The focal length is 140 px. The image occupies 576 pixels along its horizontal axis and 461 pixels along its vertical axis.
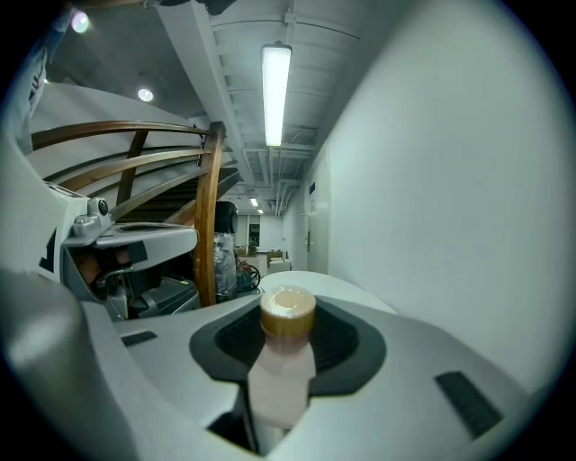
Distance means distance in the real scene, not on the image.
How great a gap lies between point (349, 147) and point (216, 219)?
1688 millimetres

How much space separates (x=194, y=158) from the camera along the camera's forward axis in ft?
5.69

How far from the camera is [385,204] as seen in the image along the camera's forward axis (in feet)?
1.34

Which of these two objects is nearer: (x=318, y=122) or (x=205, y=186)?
(x=205, y=186)

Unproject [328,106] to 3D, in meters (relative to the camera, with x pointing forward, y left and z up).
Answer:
(0.766, -0.291, 0.900)

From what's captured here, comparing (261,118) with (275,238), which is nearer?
(261,118)

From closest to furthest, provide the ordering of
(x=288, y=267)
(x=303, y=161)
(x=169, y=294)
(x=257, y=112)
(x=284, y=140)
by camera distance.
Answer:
(x=169, y=294) → (x=257, y=112) → (x=284, y=140) → (x=303, y=161) → (x=288, y=267)

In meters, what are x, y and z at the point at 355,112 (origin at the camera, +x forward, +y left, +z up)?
(0.495, -0.323, 0.566)

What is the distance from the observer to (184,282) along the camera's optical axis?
66.0 cm

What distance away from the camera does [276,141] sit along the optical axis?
1.02 m

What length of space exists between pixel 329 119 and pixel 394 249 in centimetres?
95.6

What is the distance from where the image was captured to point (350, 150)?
0.60 m

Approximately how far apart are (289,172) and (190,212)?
1.42m

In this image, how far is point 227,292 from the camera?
120.9 cm

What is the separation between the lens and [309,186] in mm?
1462

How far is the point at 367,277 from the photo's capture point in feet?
1.68

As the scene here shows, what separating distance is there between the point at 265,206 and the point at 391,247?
9.252ft

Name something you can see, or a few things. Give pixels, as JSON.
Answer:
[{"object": "small pale-pink bottle", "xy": [282, 369]}]
